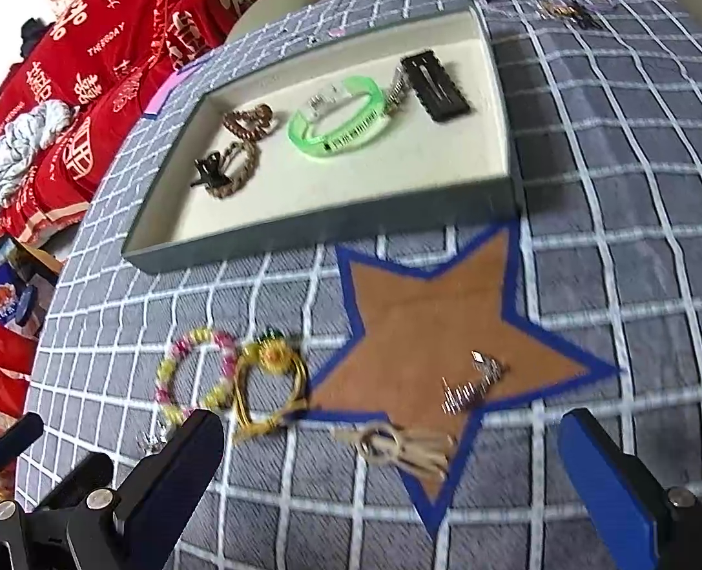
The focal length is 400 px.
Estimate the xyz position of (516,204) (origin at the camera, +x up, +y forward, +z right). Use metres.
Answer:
(0.041, 0.183, 0.082)

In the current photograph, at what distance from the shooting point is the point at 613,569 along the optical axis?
0.330 feet

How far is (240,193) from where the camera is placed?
0.30m

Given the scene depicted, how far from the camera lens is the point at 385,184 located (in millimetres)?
239

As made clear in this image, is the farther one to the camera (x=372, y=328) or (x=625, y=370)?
(x=372, y=328)

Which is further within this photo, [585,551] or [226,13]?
[226,13]

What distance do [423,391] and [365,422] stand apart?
0.03m

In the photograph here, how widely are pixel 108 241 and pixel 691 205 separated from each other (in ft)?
1.68

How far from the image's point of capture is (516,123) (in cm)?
22.3

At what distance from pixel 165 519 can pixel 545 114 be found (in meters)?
0.28

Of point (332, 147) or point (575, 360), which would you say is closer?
point (575, 360)

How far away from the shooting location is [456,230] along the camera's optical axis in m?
0.20

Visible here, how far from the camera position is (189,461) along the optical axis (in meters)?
0.09

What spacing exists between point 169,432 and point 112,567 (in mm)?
197

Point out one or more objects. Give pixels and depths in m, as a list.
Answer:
- brown star (433, 337): 0.183 m

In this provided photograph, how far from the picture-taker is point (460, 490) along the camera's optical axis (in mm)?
145

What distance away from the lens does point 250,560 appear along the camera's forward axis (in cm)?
16.5

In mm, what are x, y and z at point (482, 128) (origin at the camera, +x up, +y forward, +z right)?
(101, 230, 82)
